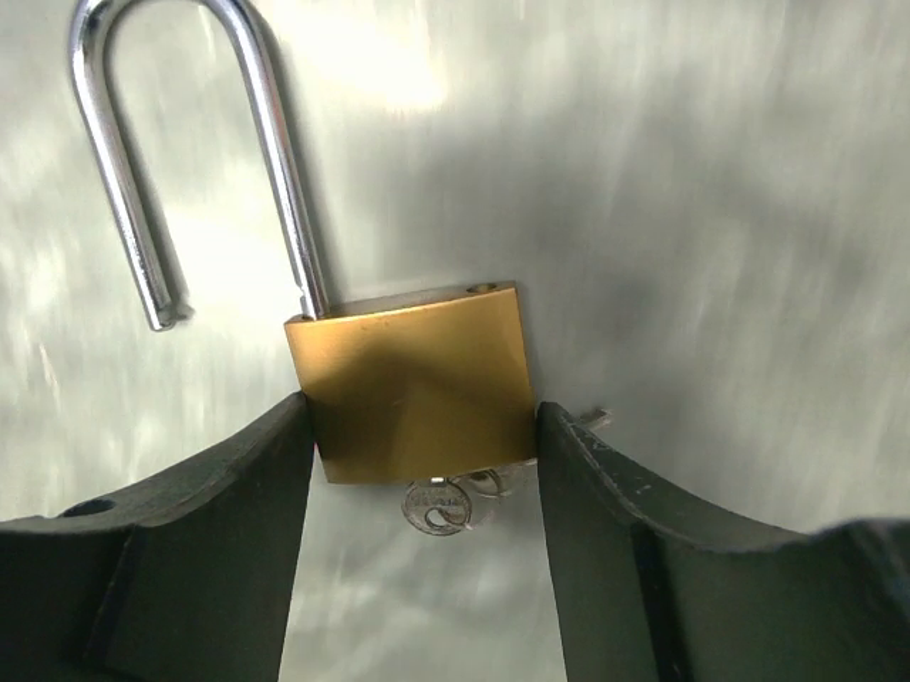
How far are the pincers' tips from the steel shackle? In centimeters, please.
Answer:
~10.2 cm.
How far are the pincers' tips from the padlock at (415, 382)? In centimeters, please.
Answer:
~1.2 cm.
